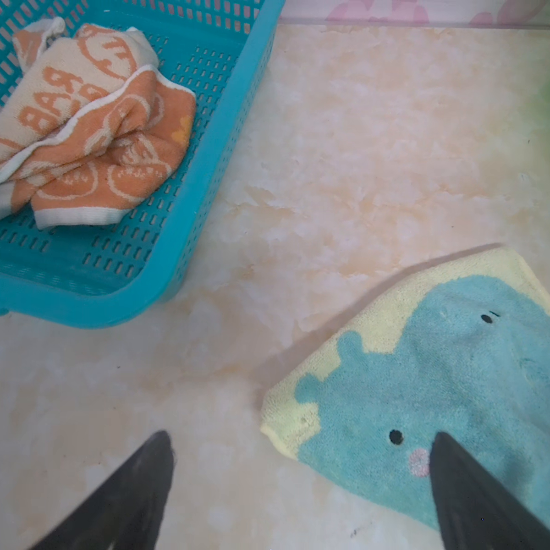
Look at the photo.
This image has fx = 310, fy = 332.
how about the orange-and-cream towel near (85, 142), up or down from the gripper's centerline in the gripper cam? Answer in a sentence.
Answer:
The answer is up.
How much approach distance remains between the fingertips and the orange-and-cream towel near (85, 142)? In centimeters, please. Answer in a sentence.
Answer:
I'd say 19.8 centimeters.
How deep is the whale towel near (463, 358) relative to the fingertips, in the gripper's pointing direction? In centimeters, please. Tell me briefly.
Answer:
10.0 centimeters from the fingertips.
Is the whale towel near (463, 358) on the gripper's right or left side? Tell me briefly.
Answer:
Confirmed: right.
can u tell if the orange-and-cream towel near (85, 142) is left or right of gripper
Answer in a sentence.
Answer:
That's left.
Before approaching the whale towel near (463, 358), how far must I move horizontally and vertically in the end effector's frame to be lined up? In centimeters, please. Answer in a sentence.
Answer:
You'd move 11.3 centimeters right and 5.4 centimeters down.
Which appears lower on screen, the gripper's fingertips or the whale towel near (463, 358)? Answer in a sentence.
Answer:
In the picture, the gripper's fingertips appear lower than the whale towel near (463, 358).
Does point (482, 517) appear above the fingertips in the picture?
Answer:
No.
